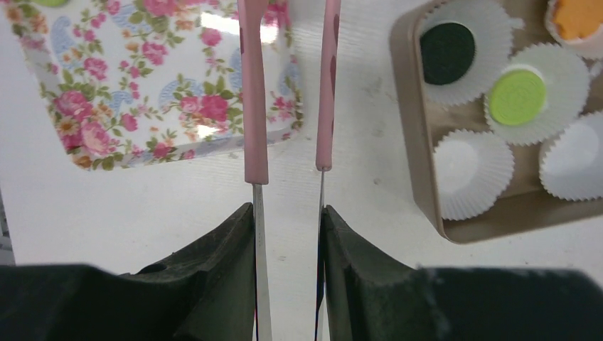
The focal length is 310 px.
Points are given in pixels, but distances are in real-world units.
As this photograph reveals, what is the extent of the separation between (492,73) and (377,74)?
86 millimetres

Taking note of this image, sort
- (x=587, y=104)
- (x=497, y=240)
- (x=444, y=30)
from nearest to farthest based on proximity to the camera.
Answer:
(x=444, y=30)
(x=587, y=104)
(x=497, y=240)

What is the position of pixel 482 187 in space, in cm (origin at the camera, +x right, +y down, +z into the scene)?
(16.4, 1.2, 27.5)

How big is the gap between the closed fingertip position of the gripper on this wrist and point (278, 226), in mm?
167

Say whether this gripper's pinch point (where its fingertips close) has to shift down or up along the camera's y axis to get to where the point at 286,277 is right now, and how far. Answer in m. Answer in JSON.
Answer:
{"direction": "down", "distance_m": 0.095}

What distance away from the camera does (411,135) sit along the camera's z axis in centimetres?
25.2

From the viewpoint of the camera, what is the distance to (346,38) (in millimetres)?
249

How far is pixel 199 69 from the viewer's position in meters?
0.256

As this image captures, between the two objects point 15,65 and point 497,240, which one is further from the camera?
point 497,240

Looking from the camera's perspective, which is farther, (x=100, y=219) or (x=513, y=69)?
(x=100, y=219)

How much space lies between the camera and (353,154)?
28.3 centimetres

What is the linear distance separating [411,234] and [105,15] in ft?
1.096

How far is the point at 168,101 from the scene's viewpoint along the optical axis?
0.872 feet

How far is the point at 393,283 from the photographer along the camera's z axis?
40 millimetres

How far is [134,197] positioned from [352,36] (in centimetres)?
25.2

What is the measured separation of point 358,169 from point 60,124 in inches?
10.47

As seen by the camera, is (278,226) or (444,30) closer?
(444,30)

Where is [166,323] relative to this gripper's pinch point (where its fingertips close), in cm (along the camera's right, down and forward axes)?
(-1.8, 0.9, -9.6)

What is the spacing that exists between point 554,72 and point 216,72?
0.891ft

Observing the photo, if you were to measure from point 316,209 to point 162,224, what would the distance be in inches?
6.23

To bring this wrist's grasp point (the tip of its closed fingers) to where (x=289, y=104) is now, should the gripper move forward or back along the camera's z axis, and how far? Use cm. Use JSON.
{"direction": "forward", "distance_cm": 11.6}

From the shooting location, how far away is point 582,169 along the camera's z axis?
0.274 meters

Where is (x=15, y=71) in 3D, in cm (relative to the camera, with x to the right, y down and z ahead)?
(-24.6, -8.9, 26.3)

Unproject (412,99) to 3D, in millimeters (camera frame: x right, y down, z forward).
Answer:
(83, -55, 224)

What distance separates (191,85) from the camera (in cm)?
26.1

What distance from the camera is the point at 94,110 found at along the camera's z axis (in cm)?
27.0

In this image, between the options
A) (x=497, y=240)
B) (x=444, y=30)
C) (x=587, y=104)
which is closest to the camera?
(x=444, y=30)
